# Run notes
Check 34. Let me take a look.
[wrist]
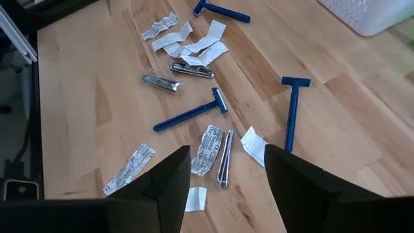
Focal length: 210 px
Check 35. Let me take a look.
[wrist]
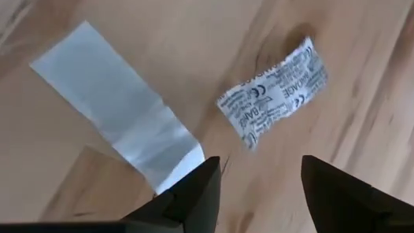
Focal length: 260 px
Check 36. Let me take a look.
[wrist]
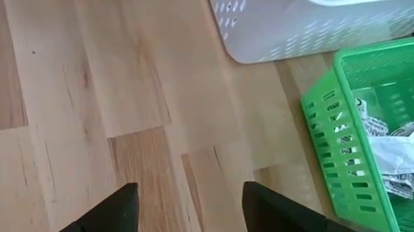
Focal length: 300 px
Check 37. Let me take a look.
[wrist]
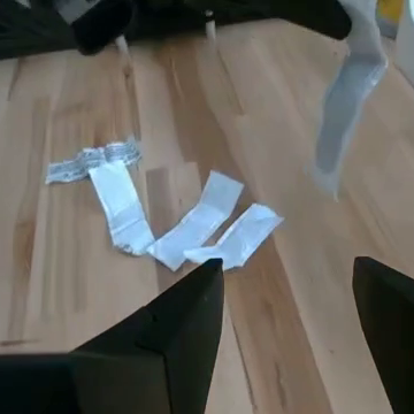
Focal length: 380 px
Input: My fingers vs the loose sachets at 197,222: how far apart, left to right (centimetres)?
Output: left 5.9
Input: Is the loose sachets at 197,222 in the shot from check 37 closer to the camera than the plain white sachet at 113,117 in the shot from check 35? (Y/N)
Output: N.
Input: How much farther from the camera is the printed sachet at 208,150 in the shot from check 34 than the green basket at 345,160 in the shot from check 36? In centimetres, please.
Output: 10.8
